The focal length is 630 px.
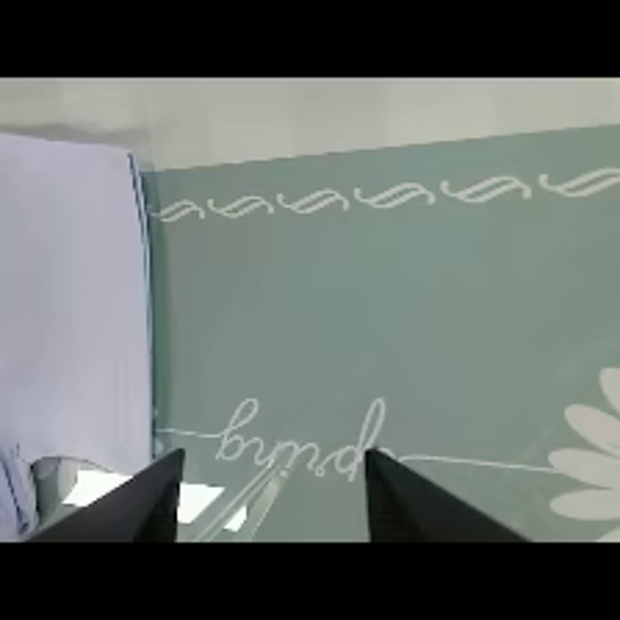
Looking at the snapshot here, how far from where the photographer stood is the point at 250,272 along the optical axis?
0.966 ft

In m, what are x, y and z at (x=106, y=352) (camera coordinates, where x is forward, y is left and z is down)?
(0.350, 0.090, 0.004)

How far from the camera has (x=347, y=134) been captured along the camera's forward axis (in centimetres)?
25.5

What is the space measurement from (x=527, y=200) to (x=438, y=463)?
0.388ft

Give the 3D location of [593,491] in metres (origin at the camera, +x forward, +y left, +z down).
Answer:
(0.255, -0.130, 0.059)

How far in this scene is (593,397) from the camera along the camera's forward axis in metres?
0.24

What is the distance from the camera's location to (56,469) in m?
0.40

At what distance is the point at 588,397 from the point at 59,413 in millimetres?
284

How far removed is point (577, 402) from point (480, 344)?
0.138ft

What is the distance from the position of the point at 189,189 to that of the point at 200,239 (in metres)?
0.02

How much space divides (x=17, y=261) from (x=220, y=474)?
0.534 ft

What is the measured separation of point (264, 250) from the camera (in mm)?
288

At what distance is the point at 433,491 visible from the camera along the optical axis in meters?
0.16

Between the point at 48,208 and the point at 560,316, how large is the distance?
0.25 metres

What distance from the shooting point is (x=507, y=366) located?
0.26m

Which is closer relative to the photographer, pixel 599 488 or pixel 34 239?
pixel 599 488

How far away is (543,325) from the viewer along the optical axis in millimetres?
243

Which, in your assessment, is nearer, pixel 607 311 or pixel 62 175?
pixel 607 311

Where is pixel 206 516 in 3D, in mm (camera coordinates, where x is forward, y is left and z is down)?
(362, 36, 98)

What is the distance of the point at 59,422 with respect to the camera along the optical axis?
0.38 m

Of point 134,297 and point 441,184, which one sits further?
point 134,297
